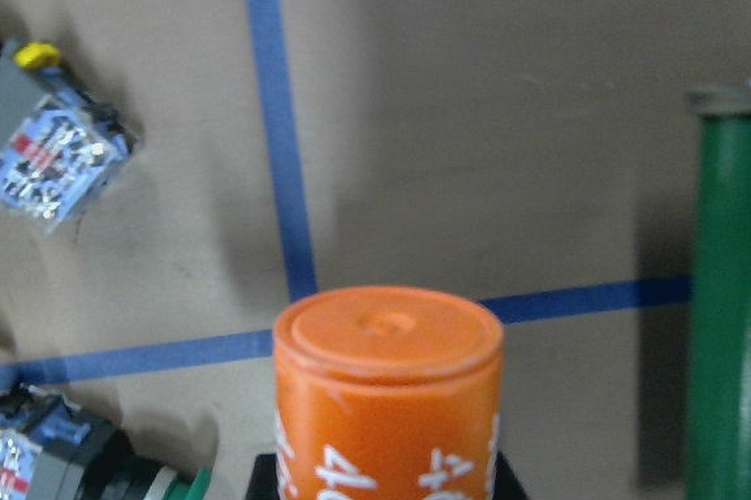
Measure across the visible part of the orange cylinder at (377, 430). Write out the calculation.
Actual size: about 4.5 cm
Edges: (277, 430), (497, 430)
Apparent size = 497 - 277 = 220 px
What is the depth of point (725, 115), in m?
0.125
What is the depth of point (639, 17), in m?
0.182
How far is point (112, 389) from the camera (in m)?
0.215
